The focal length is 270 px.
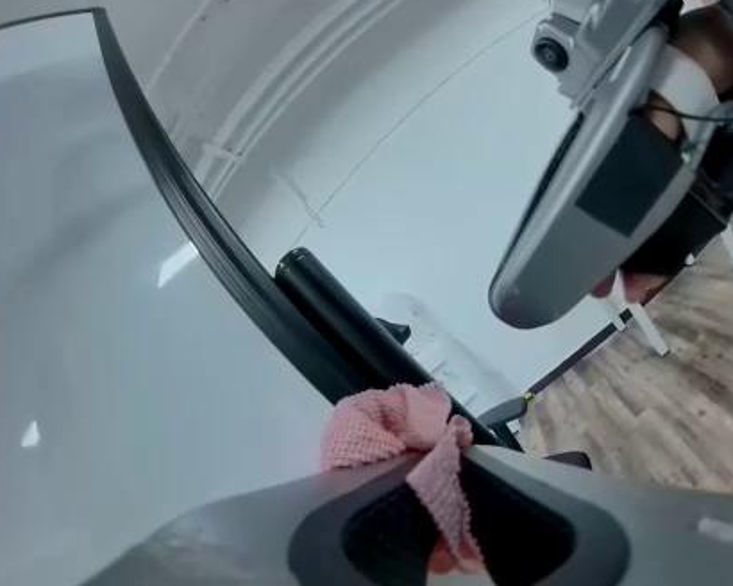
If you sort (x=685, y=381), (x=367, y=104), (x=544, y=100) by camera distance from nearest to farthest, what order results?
1. (x=685, y=381)
2. (x=544, y=100)
3. (x=367, y=104)

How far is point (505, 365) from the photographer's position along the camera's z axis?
1948mm

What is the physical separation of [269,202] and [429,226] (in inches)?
62.49

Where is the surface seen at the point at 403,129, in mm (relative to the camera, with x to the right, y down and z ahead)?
(239, -1307, 1997)

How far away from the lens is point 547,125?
153.9 cm

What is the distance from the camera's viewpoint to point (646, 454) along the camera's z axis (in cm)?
62.9

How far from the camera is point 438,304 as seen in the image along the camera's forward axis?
2096 mm

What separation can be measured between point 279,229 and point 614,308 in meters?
2.971

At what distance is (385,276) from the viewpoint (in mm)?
2244

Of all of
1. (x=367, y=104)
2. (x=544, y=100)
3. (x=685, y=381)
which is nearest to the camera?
(x=685, y=381)

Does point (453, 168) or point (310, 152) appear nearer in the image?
point (453, 168)

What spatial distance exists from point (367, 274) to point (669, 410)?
221.1 centimetres

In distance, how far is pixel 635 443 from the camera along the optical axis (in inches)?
28.20

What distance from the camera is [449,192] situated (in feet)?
6.322

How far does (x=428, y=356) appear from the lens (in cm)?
185.1

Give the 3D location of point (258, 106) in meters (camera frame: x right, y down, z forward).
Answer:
(-0.868, -1.392, 1.869)

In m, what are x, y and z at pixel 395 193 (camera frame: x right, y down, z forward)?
(0.212, -0.790, 2.101)

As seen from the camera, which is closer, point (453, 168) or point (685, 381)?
point (685, 381)

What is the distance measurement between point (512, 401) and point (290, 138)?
2.740 meters

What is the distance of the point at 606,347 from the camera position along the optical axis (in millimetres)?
1466

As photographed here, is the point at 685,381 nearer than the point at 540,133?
Yes

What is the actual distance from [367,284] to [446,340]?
81.1cm

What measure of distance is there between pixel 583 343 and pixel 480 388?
93.6 cm
